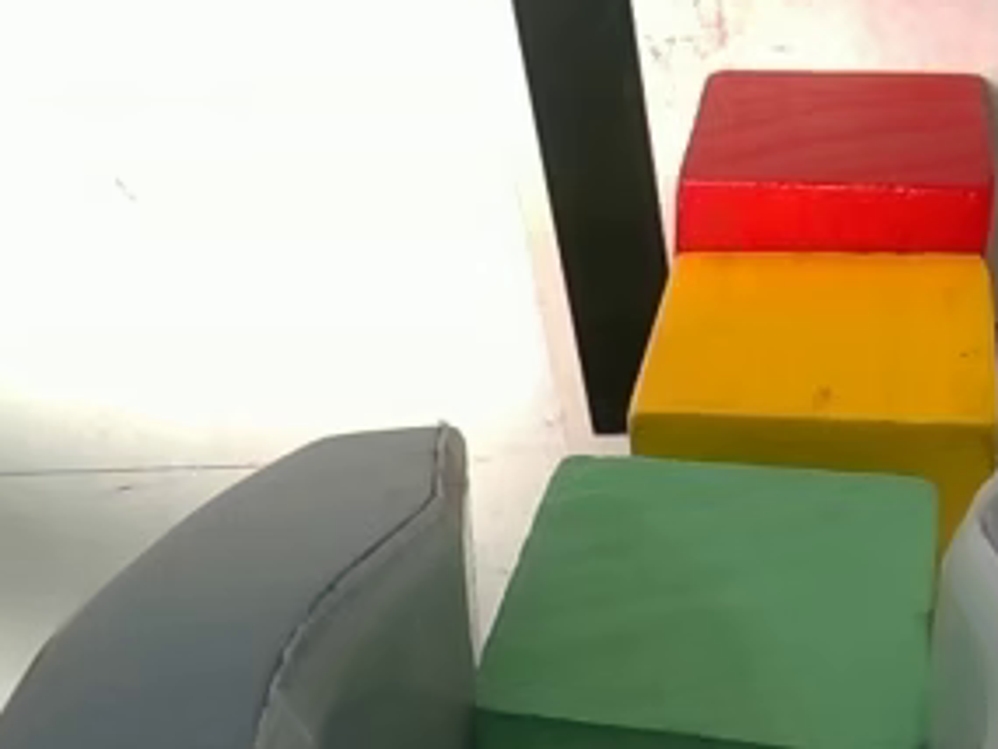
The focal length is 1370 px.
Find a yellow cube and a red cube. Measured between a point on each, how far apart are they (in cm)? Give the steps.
Yellow cube: pixel (793, 358), depth ≈ 16.1 cm
Red cube: pixel (807, 162), depth ≈ 18.0 cm
Offset across the image ≈ 3.0 cm
Depth offset = 18.0 − 16.1 = 1.9 cm
Distance = √(offset across the image² + depth offset²) = √(3.0² + 1.9²) = 3.6 cm
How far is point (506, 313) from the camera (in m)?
0.24
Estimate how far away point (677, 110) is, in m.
0.21
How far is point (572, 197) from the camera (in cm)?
22.6
